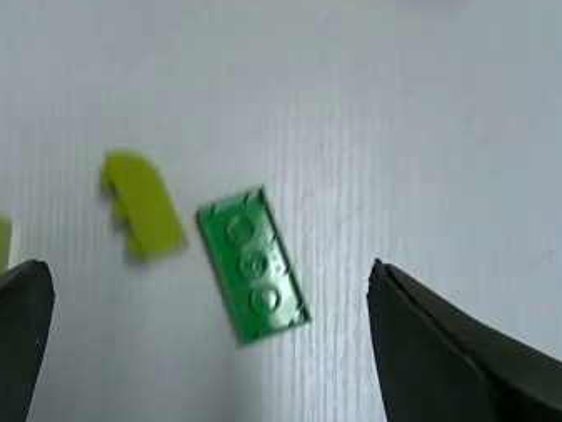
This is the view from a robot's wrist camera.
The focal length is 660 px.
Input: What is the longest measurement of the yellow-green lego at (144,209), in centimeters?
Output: It comes to about 4.6 cm.
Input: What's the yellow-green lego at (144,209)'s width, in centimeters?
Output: 2.3 cm
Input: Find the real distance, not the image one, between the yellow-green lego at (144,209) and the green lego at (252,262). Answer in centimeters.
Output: roughly 5.6 cm
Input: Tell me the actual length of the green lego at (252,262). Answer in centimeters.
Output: Somewhere around 6.3 cm.
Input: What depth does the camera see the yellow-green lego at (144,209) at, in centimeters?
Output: It's 27.0 cm away.
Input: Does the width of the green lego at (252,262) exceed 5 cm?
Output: no
